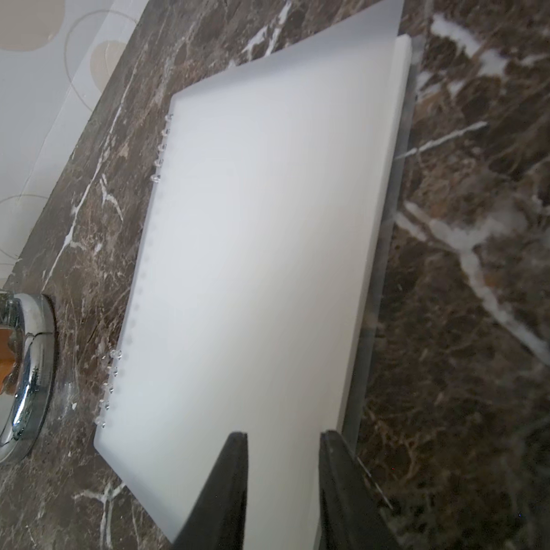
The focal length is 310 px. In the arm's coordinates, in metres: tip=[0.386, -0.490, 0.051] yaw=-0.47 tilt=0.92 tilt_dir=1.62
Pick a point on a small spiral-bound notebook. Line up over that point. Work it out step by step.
Small spiral-bound notebook: pixel (244, 319)
Spot straight below the gripper: (322, 434)
Error right in the picture ≈ -0.041 m
Error up in the picture ≈ 0.044 m
Picture right, in the arm's axes = (cos(yaw), sin(yaw)) = (cos(-0.47), sin(-0.47)) = (0.892, -0.453)
Picture up, in the arm's axes = (-sin(yaw), cos(yaw)) = (0.453, 0.892)
Move = error right × picture right + error up × picture up = -0.041 × (0.892, -0.453) + 0.044 × (0.453, 0.892) = (-0.017, 0.058) m
Goal = tip + move = (0.386, -0.490) + (-0.017, 0.058) = (0.369, -0.432) m
Length of the move = √((-0.017)² + 0.058²) = 0.060 m
Lined up already (within 0.02 m)? 0.060 ≥ 0.02, so no
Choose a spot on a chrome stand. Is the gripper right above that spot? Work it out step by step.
Chrome stand: pixel (5, 417)
Spot straight below the gripper: (322, 434)
Error right in the picture ≈ -0.286 m
Error up in the picture ≈ -0.012 m, ignoring height (the point only appears above the landing spot because of the viewpoint)
Picture right, in the arm's axes = (cos(yaw), sin(yaw)) = (cos(-0.47), sin(-0.47)) = (0.892, -0.453)
Picture up, in the arm's axes = (-sin(yaw), cos(yaw)) = (0.453, 0.892)
Move = error right × picture right + error up × picture up = -0.286 × (0.892, -0.453) + (-0.012) × (0.453, 0.892) = (-0.261, 0.119) m
Goal = tip + move = (0.386, -0.490) + (-0.261, 0.119) = (0.125, -0.371) m
Length of the move = √((-0.261)² + 0.119²) = 0.287 m
Lined up (within 0.02 m)? 0.287 ≥ 0.02, so no
